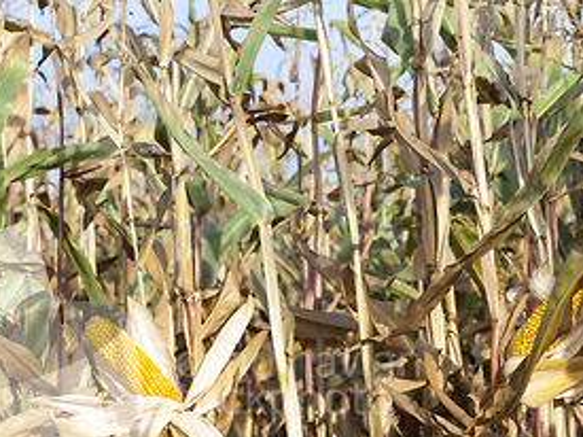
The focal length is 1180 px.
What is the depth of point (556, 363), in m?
1.524
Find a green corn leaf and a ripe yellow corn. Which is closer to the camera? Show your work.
Green corn leaf: at (204, 160), depth ≈ 134.0 cm
Ripe yellow corn: at (130, 361), depth ≈ 156.1 cm
Depths: 134.0 < 156.1
Closer to the camera: green corn leaf
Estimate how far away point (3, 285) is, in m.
1.699
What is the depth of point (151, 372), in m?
1.563
